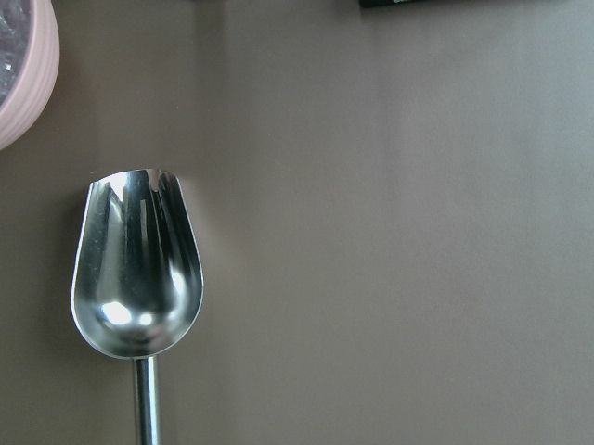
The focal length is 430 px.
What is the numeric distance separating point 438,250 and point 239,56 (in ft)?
0.769

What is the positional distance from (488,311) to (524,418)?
9.9 cm

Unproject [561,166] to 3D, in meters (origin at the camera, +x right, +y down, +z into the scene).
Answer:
(0.226, -0.047, 0.369)

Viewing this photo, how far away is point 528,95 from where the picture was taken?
368mm

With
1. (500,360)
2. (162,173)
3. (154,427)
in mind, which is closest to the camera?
(154,427)

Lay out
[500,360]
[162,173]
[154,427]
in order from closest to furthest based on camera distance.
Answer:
[154,427], [162,173], [500,360]

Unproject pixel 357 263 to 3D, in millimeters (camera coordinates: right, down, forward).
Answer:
(50, 36, 362)

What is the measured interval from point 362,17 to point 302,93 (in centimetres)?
8.3

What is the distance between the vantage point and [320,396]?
0.361m

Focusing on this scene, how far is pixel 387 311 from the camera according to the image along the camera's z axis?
363mm

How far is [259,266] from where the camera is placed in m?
0.359

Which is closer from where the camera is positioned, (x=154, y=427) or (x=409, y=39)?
(x=154, y=427)

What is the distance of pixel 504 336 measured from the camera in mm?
367

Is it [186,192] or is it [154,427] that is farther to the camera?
[186,192]

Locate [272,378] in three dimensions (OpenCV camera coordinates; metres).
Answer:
(-0.022, 0.132, 0.360)

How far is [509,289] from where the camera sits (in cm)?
36.8

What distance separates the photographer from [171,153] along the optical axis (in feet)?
1.168

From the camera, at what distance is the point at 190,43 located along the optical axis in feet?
1.170

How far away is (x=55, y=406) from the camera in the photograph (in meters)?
0.352

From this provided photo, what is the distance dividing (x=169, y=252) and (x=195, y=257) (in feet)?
0.082

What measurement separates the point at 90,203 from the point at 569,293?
40.4 centimetres

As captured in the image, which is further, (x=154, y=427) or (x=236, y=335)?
(x=236, y=335)

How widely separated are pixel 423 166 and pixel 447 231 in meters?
0.059
